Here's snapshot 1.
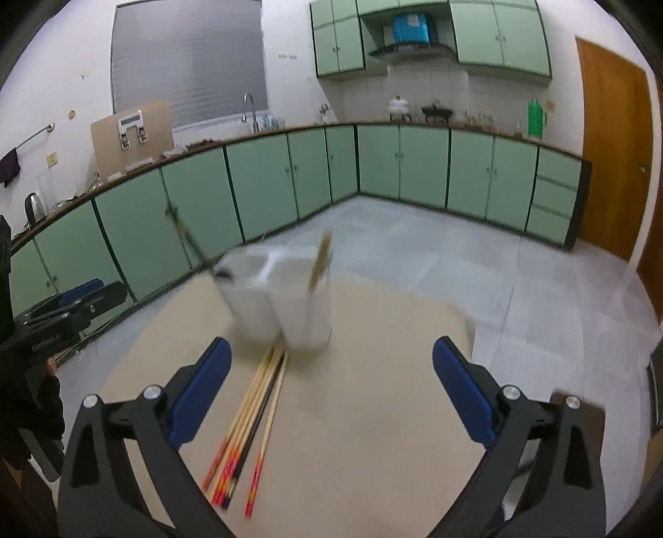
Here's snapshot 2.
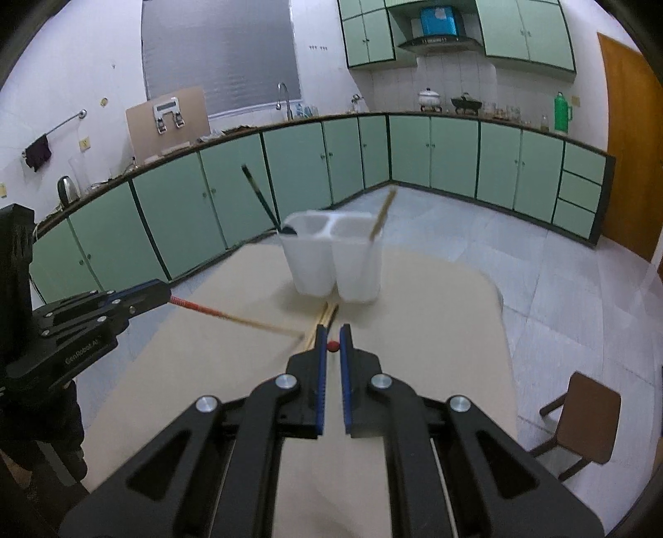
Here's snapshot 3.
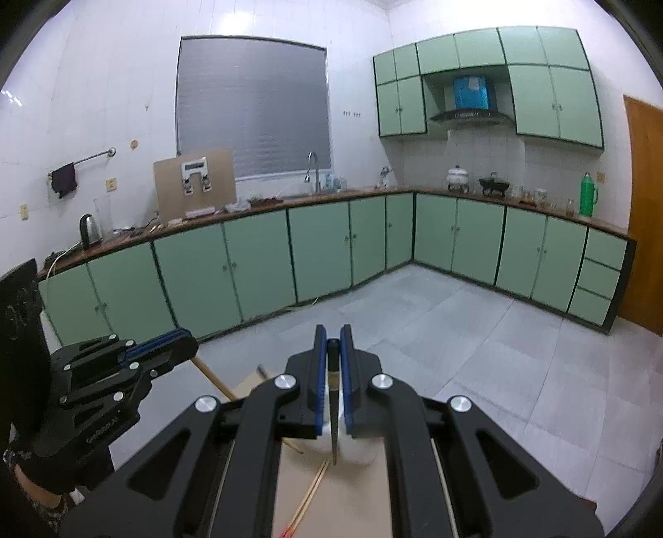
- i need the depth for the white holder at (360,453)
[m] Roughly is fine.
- That's 0.3 meters.
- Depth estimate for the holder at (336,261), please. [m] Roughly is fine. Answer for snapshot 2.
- The depth is 0.4 meters.
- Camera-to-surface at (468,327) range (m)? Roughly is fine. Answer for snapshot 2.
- Estimated at 0.3 meters.
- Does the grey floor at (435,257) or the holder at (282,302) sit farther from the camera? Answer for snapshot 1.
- The grey floor, I'd say.
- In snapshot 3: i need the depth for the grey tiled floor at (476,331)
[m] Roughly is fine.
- Depth: 1.4 meters.
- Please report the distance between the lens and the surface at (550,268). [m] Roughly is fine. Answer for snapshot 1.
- Roughly 1.3 meters from the viewpoint.
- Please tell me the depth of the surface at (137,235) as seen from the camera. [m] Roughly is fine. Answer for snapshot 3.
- Maybe 1.2 meters.
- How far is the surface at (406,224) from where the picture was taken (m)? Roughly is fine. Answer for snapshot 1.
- About 1.9 meters.
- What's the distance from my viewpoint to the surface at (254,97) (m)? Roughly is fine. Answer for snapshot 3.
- That's 1.7 meters.
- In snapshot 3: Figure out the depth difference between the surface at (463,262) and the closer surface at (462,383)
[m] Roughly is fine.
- 1.0 meters more distance.
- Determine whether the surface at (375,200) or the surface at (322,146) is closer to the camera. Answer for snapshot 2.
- It's the surface at (322,146).
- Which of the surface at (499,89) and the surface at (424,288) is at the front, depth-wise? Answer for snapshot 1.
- That would be the surface at (424,288).
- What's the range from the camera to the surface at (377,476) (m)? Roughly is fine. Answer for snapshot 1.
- Around 0.2 meters.
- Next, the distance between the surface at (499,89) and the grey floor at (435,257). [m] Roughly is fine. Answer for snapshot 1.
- Close to 1.8 meters.
